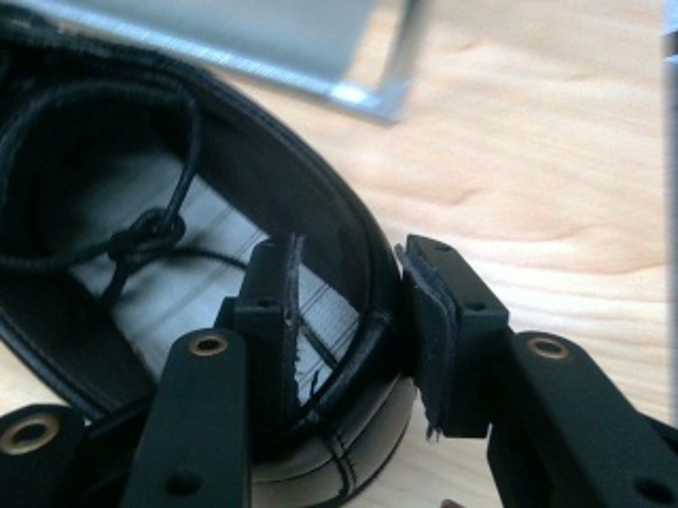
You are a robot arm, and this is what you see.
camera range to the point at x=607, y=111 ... 25 centimeters.
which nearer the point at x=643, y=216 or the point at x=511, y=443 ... The point at x=511, y=443.
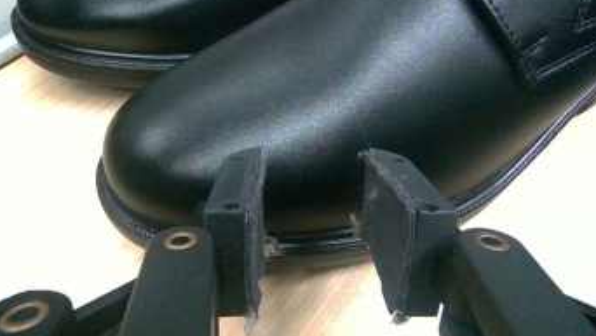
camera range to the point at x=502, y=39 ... 12 centimeters.
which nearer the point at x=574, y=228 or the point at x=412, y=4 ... The point at x=412, y=4.
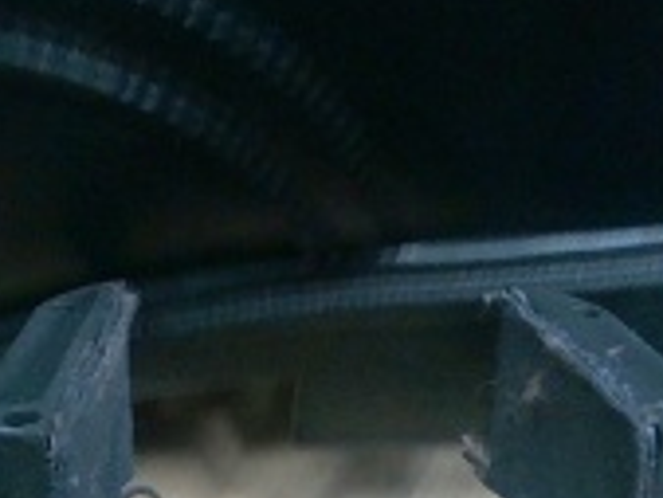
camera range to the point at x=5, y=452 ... 7 centimeters.
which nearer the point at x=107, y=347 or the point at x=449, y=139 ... The point at x=107, y=347.
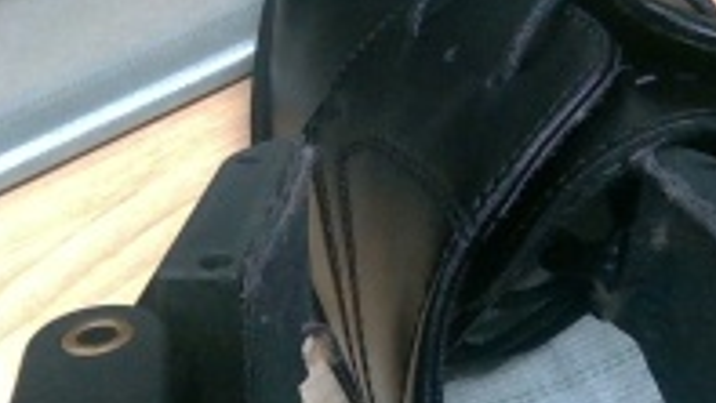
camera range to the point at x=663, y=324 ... 9 centimeters.
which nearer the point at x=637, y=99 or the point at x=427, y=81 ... The point at x=637, y=99.
